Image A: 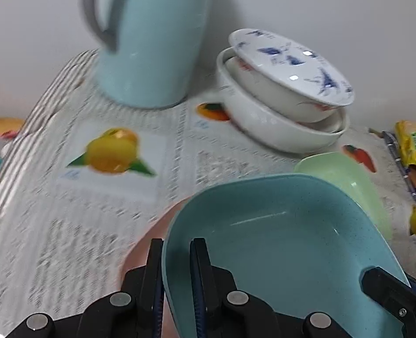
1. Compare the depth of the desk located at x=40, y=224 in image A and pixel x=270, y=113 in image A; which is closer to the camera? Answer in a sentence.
That's the desk located at x=40, y=224 in image A.
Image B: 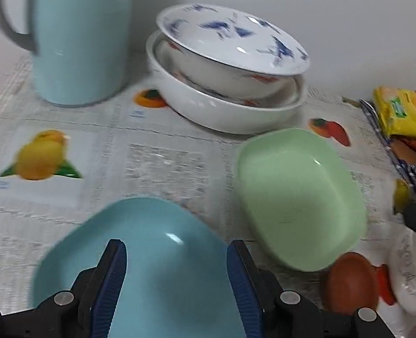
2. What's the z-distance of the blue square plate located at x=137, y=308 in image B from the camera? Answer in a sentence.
I'd estimate 6.8 inches.
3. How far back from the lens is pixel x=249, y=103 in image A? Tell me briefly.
Roughly 11.1 inches from the viewpoint.
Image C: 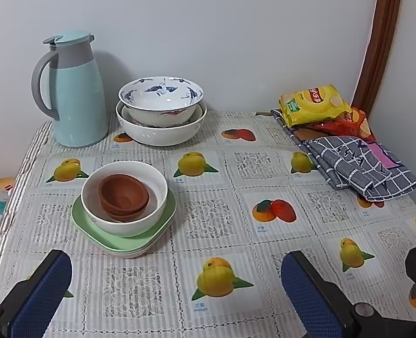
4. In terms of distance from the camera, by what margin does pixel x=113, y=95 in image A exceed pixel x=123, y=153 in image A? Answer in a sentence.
My estimate is 1.7 inches.
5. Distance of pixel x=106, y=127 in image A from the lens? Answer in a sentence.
I'd estimate 11.2 inches.
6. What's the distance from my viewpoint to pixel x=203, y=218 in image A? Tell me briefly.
Close to 5.6 inches.
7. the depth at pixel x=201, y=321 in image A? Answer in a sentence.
Its depth is about 2.9 inches.
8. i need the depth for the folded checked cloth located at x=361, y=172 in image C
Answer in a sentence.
Its depth is about 19.2 inches.
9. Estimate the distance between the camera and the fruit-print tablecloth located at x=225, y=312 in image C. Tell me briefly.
12.3 inches from the camera.
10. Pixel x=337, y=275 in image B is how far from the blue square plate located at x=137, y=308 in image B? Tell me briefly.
Approximately 7.0 inches.
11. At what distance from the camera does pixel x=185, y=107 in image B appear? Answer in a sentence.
The camera is 10.4 inches from pixel x=185, y=107 in image B.
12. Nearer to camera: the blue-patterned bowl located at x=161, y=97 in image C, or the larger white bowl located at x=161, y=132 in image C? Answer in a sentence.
Pretty sure it's the larger white bowl.
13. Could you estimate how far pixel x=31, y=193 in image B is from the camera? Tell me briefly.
8.1 inches from the camera.
